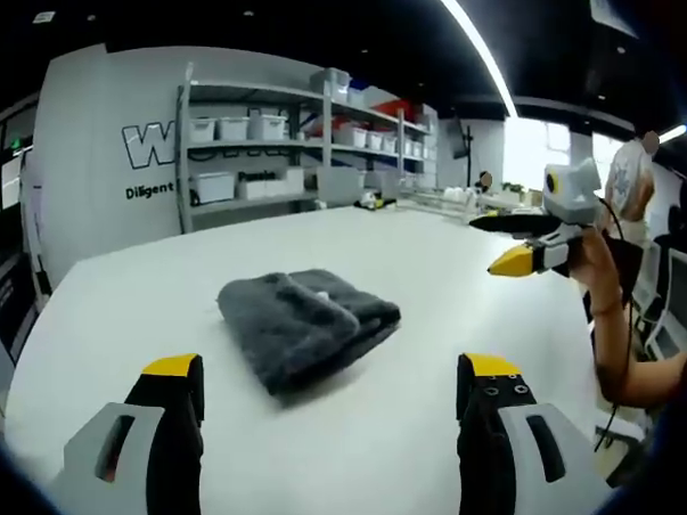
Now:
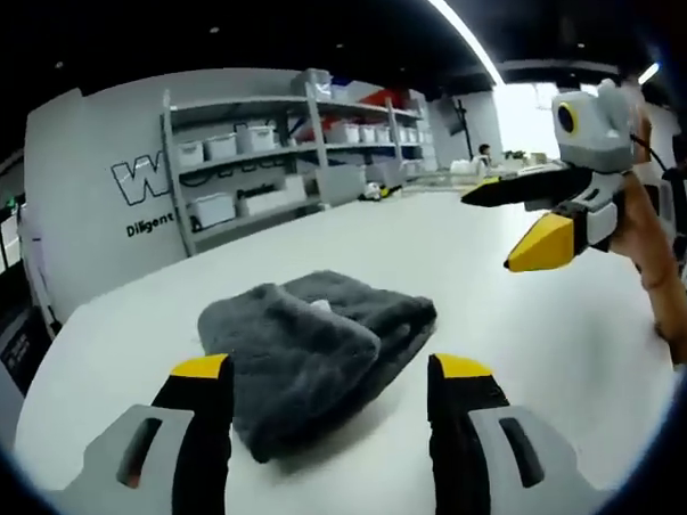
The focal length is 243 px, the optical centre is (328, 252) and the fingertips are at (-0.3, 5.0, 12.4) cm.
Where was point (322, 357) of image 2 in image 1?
[320, 329]
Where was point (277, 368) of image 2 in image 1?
[288, 331]
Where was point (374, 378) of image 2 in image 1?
[350, 352]
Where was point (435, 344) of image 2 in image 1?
[396, 337]
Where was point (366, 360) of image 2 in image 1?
[349, 333]
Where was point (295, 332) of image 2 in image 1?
[302, 310]
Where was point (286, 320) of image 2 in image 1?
[295, 301]
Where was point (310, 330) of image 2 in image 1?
[313, 310]
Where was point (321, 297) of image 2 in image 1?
[322, 290]
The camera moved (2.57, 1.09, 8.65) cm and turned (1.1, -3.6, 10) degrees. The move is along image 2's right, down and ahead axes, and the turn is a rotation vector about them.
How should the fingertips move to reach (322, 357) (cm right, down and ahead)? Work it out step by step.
Same point in image 1: (320, 329)
Lens distortion: small
With the camera's turn undone = (320, 329) rotated by (-1.1, 3.6, -10) degrees = (349, 333)
Disparity in x = 349 − 322 = 27 px
Pixels from centre = 349 − 328 = 21 px
Depth = (focal length × move right − pixels from centre × move ahead) ÷ disparity = (243 × 2.57 − 21 × 8.65) ÷ 27 = (624.51 − 181.65) ÷ 27 = 442.86 ÷ 27 = 16.4 cm
Right of the camera ≈ -0.5 cm
Down from the camera ≈ 7.6 cm
Offset = (right, down, depth) − fingertips = (-0.5, 7.6, 16.4) − (-0.3, 5.0, 12.4) = (-0.2, 2.6, 4.0) cm
Is that point where the fingertips would close? no
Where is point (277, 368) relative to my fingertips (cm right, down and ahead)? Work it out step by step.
Same point in image 1: (288, 331)
Lens distortion: too large to triangulate
Estimated depth ≈ 15.1 cm
Right of the camera ≈ -3.5 cm
Down from the camera ≈ 8.0 cm
Offset = (right, down, depth) − fingertips = (-3.5, 8.0, 15.1) − (-0.3, 5.0, 12.4) = (-3.2, 3.0, 2.7) cm
Is that point where the fingertips would close? no
